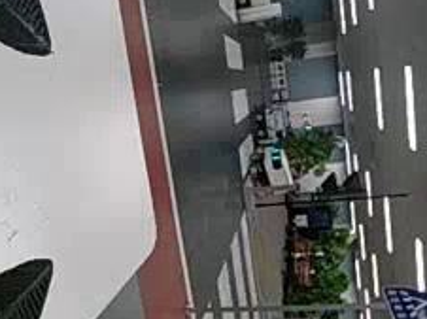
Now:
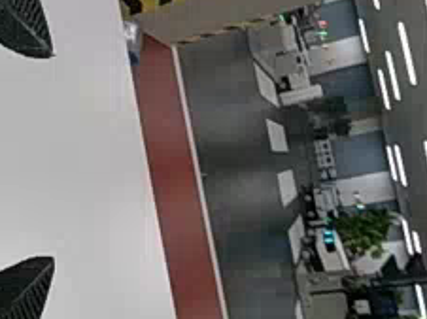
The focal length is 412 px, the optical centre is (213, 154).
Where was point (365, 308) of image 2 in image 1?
[304, 222]
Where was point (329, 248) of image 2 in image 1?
[276, 165]
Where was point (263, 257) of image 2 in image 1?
[214, 171]
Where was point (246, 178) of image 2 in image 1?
[201, 93]
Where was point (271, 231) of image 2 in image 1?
[222, 147]
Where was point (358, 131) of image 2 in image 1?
[312, 54]
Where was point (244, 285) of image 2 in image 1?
[195, 195]
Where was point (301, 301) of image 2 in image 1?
[247, 212]
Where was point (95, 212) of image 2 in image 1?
[83, 86]
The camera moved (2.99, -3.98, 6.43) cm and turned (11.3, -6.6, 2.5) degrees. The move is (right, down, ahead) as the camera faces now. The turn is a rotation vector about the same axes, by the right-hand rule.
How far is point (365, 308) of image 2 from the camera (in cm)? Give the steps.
In image 1: (304, 222)
Lens distortion: small
Corrected for the turn = (304, 222) rotated by (-11.3, 6.6, -2.5) degrees = (367, 308)
Shift in x = 367 - 365 = 2 px, too small to triangulate
Depth by eye: about 1233.1 cm
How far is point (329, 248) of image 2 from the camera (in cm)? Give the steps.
In image 1: (276, 165)
Lens distortion: small
Corrected for the turn = (276, 165) rotated by (-11.3, 6.6, -2.5) degrees = (330, 245)
Shift in y = 245 - 248 = -3 px, too small to triangulate
Depth by eye: about 708.9 cm
